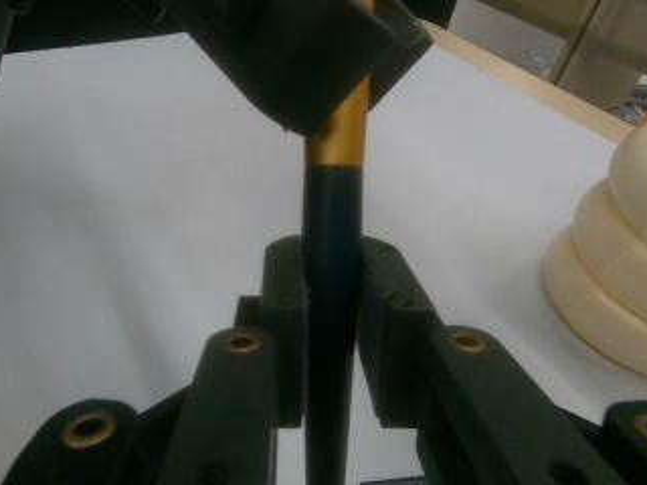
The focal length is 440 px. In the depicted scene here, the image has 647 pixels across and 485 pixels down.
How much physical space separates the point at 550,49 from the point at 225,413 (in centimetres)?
217.6

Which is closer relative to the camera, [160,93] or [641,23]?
[160,93]

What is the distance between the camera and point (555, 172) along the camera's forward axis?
351mm

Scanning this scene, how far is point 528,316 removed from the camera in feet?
0.812

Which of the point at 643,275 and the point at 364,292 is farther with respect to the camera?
the point at 643,275

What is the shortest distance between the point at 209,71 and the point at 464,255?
28.3cm

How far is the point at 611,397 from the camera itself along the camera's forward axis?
0.719 feet

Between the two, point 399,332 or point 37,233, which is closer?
point 399,332

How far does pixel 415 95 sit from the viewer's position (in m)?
0.415

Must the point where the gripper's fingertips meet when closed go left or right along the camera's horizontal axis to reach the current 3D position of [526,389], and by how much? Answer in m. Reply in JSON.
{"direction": "right", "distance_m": 0.027}

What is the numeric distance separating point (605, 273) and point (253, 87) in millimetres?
211

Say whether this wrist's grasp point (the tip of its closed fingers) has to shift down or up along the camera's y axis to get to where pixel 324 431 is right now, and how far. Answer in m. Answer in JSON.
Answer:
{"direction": "down", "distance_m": 0.033}

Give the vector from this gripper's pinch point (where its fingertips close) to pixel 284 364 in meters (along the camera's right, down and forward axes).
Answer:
(-0.006, 0.014, -0.040)

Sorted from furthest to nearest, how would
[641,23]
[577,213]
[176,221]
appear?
[641,23]
[176,221]
[577,213]

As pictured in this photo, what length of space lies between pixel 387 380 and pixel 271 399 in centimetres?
2.6

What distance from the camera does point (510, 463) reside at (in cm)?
4.7

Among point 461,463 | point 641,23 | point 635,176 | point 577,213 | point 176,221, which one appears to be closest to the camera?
point 461,463

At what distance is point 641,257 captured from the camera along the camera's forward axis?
200 millimetres

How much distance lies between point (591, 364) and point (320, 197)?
21.4 centimetres

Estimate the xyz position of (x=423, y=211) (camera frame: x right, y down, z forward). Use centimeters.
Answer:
(6.6, -2.1, 30.0)

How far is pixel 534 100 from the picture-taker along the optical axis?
0.438 m

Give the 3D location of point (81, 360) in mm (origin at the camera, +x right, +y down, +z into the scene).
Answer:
(-112, 55, 194)

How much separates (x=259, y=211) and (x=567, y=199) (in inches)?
8.67

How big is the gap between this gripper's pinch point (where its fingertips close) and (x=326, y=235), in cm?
3.4

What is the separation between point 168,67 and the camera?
15.64 inches

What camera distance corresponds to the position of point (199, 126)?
337mm

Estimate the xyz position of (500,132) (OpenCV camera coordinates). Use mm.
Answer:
(148, -93, 385)
